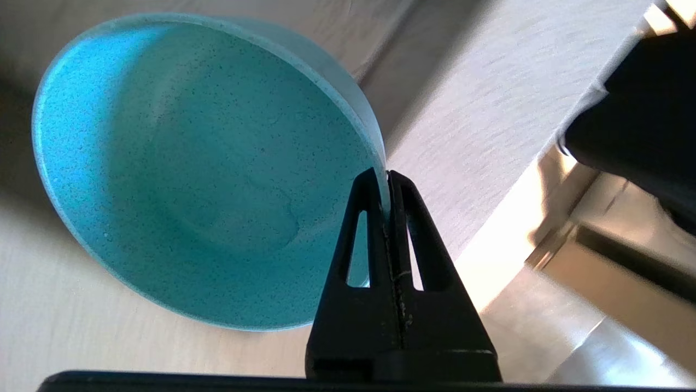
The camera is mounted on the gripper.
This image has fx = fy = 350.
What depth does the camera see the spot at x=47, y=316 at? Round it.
10 in

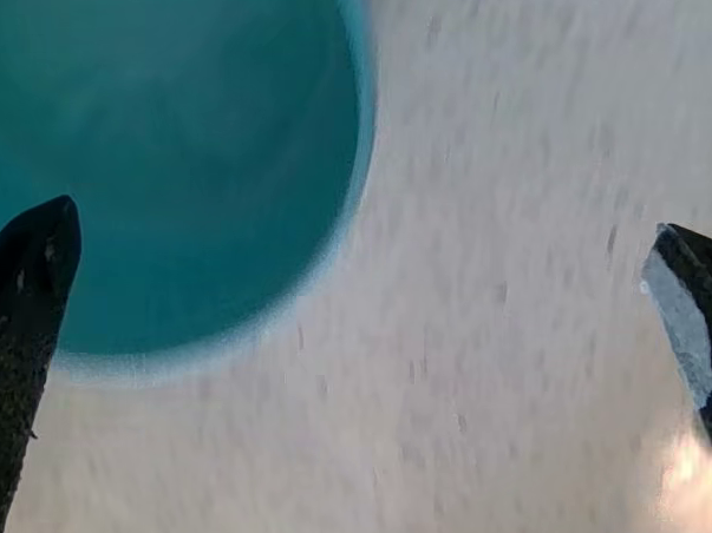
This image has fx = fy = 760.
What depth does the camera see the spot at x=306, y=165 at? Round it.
7 in

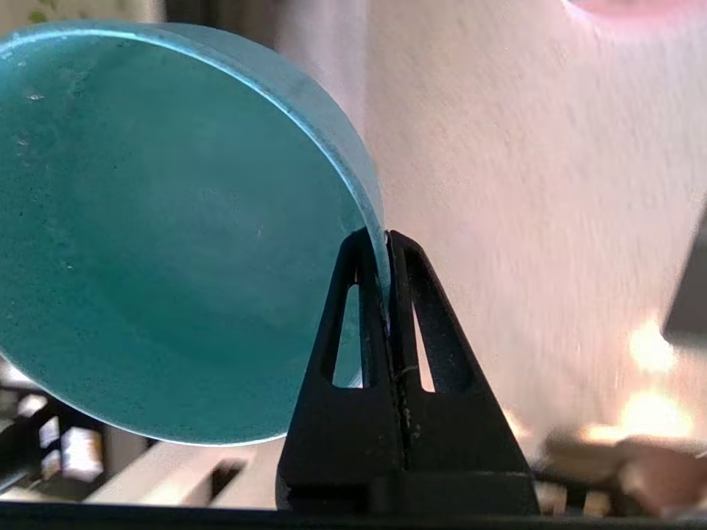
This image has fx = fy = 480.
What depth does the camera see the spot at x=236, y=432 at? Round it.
6 in

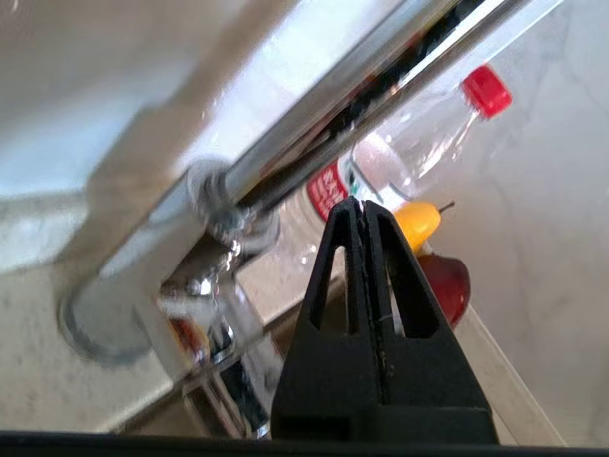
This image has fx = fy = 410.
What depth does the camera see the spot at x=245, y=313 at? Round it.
7 in

